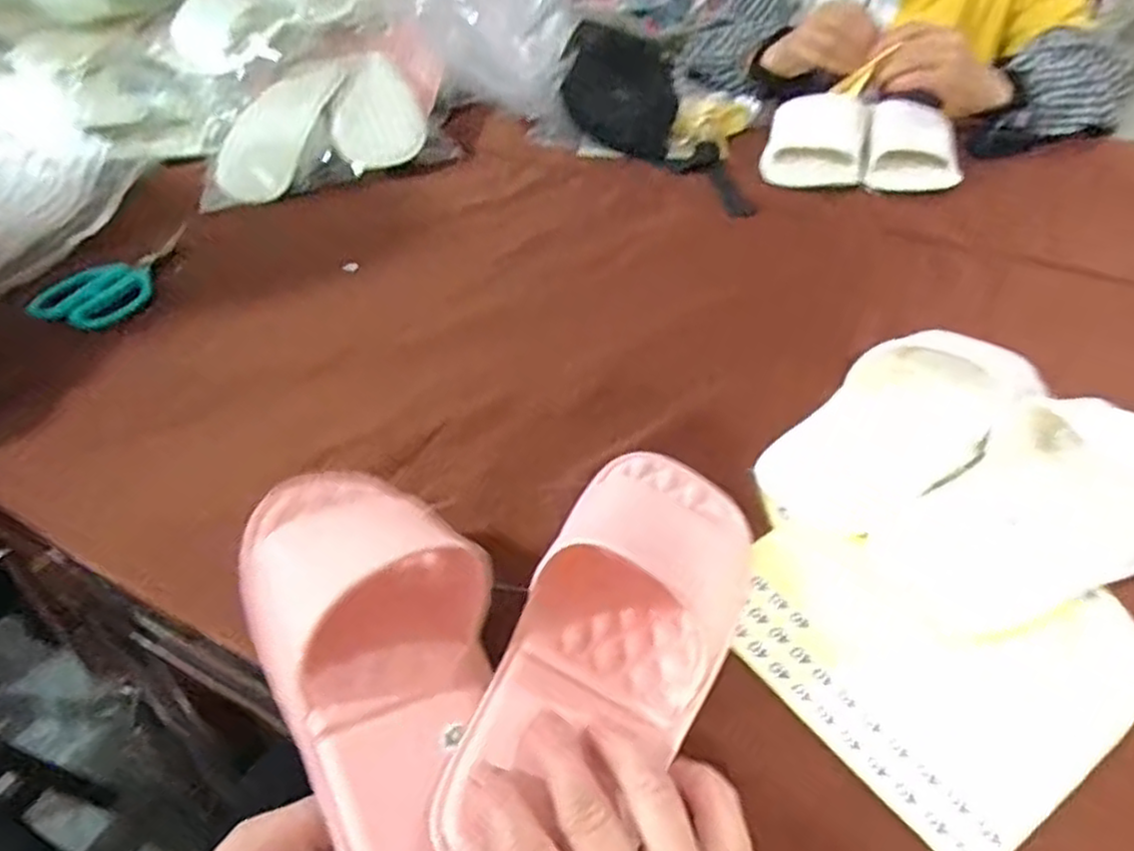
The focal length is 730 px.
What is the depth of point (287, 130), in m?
0.740
